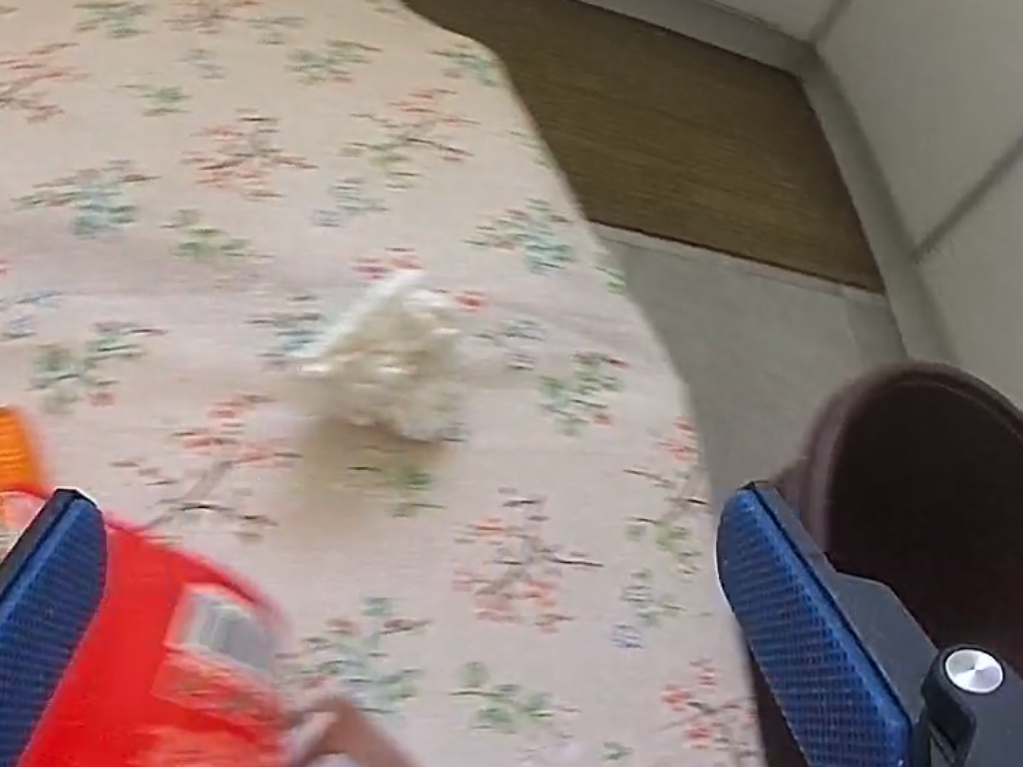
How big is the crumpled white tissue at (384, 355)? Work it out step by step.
Physical size ≈ 6.0 cm
Edge pixels: (366, 428), (406, 271)
Size in pixels = √((406 - 366)² + (428 - 271)²) = 162 px
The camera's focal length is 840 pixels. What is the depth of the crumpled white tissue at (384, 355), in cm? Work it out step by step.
Distance from the camera = focal length × physical size / size in pixels = 840 × 6.0 / 162 = 31.1 cm
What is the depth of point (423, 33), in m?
0.481
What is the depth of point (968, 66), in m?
0.742
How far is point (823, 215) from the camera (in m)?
0.938
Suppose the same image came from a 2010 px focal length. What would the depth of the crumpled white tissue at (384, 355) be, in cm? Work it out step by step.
Distance from the camera = focal length × physical size / size in pixels = 2010 × 6.0 / 162 = 74.4 cm
